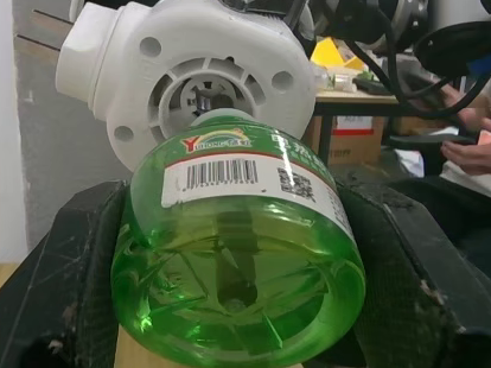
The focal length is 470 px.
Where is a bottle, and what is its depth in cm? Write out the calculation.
Pixel: (240, 273)
Edge pixels: (123, 218), (363, 272)
Apparent size = sqrt((363 - 123)**2 + (272 - 218)**2) = 246 px
True size ~ 4.0 cm
Distance from the camera = focal length * true size / apparent size = 470 * 4.0 / 246 = 7.6 cm
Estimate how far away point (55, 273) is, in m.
0.07
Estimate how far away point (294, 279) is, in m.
0.08
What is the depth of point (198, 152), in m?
0.08
